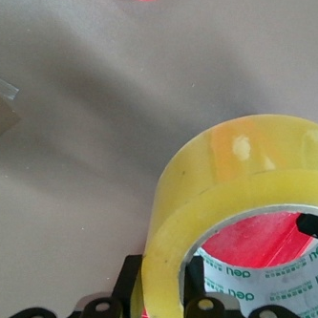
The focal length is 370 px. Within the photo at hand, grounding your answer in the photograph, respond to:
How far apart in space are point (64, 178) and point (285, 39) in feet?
0.94

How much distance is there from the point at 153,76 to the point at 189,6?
7.3 centimetres

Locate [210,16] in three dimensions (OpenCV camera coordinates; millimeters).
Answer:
(50, -139, 351)

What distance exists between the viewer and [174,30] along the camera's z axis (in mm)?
339

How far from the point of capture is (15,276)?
38.4 centimetres

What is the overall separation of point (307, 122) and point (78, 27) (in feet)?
0.71

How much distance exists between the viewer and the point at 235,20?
0.37m

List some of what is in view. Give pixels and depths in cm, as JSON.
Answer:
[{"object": "tape", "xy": [261, 161], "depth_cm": 12.0}]

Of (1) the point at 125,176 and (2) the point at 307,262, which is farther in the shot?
(1) the point at 125,176

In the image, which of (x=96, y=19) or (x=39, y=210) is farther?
(x=39, y=210)

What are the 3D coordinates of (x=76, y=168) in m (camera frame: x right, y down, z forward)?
(-0.078, 0.009, 0.359)

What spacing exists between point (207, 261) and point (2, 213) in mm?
222

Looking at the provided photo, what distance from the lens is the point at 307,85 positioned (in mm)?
470

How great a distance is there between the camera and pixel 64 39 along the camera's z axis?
0.973 feet

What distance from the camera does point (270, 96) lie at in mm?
446

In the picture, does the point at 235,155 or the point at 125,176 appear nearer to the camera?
the point at 235,155

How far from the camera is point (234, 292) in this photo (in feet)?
0.61

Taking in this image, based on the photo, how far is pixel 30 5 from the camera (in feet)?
0.90
